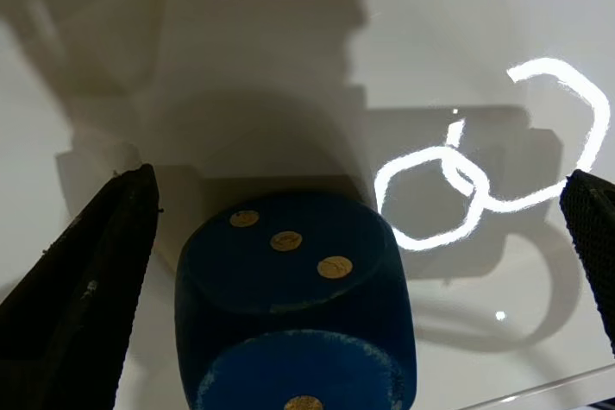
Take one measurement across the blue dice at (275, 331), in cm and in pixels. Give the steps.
Physical size: about 5.2 cm
Edges: (176, 346), (409, 311)
Apparent size = sqrt((409 - 176)^2 + (346 - 311)^2) = 236 px
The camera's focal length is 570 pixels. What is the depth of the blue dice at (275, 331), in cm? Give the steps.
Distance from the camera = focal length * physical size / apparent size = 570 * 5.2 / 236 = 12.6 cm
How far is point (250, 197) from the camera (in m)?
0.156
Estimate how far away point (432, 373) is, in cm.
19.7
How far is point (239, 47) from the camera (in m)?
0.133
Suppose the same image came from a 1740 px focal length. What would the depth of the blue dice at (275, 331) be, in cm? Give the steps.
Distance from the camera = focal length * physical size / apparent size = 1740 * 5.2 / 236 = 38.3 cm
